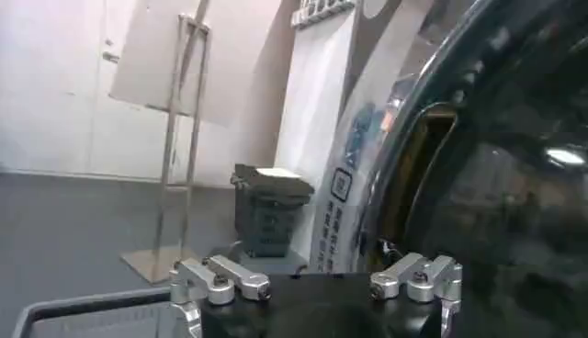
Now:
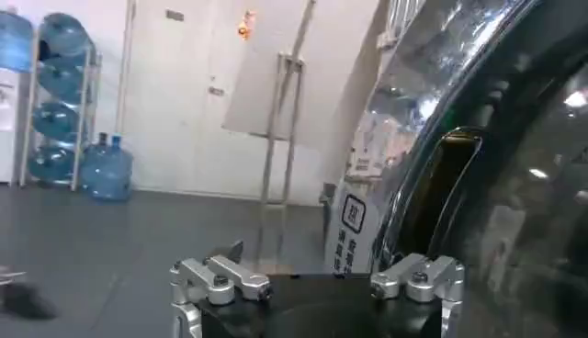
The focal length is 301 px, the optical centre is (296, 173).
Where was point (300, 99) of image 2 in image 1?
[205, 71]
